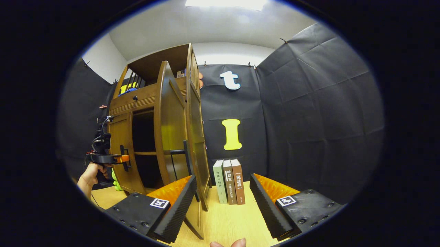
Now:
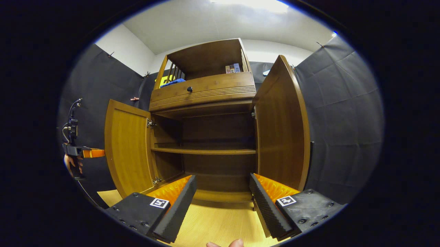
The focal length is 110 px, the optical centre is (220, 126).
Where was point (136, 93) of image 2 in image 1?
[105, 101]
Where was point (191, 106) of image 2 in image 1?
[137, 113]
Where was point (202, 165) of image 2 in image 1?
hidden
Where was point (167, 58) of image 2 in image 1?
[127, 67]
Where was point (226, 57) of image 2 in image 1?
[178, 62]
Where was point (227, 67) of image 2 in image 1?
[179, 72]
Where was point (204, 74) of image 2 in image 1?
hidden
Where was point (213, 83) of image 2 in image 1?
[153, 91]
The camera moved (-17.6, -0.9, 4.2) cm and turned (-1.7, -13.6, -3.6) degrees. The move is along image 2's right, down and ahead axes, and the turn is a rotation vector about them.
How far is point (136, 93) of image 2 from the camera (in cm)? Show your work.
Same point in image 1: (105, 101)
Lens distortion: too large to triangulate
Depth by eye ~ 101.9 cm
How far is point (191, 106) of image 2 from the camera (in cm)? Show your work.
Same point in image 1: (137, 113)
Lens distortion: too large to triangulate
Depth by eye ~ 49.2 cm
